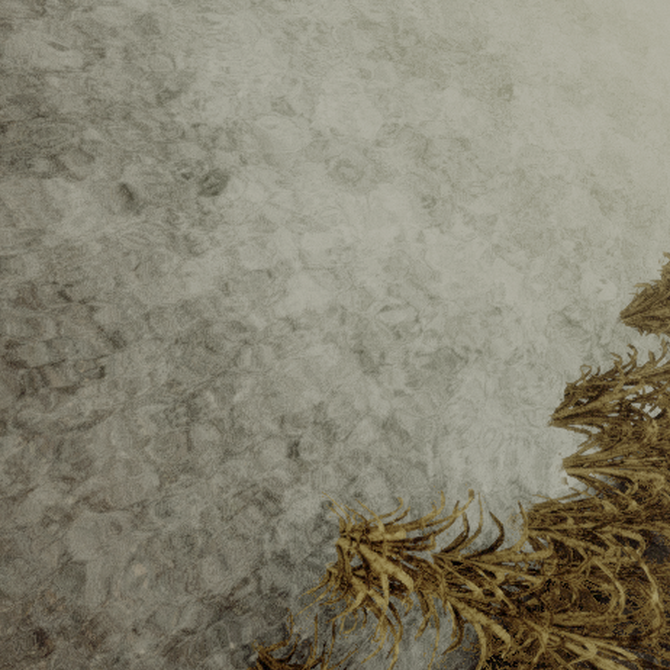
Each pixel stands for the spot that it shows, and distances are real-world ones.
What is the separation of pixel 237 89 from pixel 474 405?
4.54 m

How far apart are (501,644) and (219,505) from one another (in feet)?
9.52

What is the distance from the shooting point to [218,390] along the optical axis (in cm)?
426

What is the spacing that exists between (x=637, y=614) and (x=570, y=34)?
33.1ft

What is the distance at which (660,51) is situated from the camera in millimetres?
10185

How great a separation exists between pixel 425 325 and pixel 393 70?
3854 millimetres

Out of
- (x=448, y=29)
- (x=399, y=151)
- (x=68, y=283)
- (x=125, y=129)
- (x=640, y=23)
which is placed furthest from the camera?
(x=640, y=23)

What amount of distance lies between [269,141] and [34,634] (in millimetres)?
4755

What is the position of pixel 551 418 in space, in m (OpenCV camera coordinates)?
(2.58, 0.97, 5.44)

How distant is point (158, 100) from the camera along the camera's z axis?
482cm

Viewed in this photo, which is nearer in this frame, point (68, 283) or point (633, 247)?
point (68, 283)

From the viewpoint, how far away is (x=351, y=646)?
13.4ft

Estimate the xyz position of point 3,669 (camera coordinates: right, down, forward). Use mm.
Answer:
(-2116, 2129, 3292)

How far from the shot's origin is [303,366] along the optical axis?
462 cm

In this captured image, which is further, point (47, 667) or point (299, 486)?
point (299, 486)

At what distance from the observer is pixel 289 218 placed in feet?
16.5

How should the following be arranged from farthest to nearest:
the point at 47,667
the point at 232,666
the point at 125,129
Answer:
1. the point at 125,129
2. the point at 232,666
3. the point at 47,667

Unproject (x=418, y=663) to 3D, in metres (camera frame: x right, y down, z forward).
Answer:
(0.74, 2.84, 4.24)

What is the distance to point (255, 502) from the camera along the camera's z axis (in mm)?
4123

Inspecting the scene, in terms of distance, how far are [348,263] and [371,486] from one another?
2.34 metres

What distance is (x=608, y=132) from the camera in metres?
8.14

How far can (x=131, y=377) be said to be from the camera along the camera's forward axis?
13.2 feet
